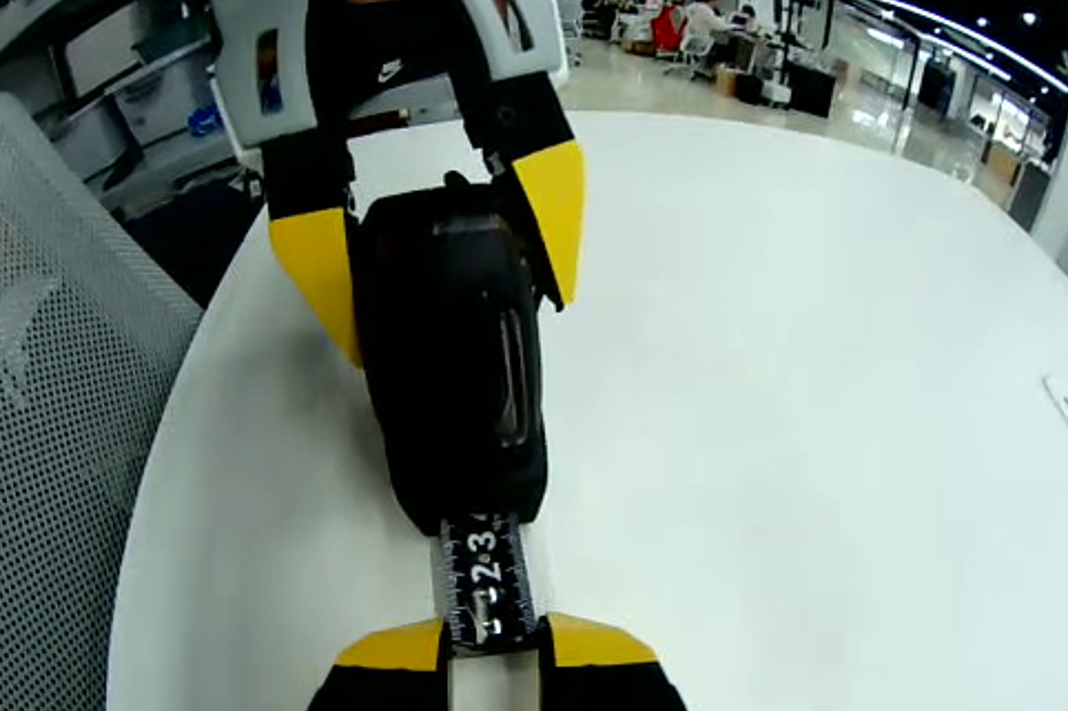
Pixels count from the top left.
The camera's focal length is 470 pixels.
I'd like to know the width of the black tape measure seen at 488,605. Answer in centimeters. 2.2 cm
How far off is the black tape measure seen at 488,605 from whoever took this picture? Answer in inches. 4.5 in
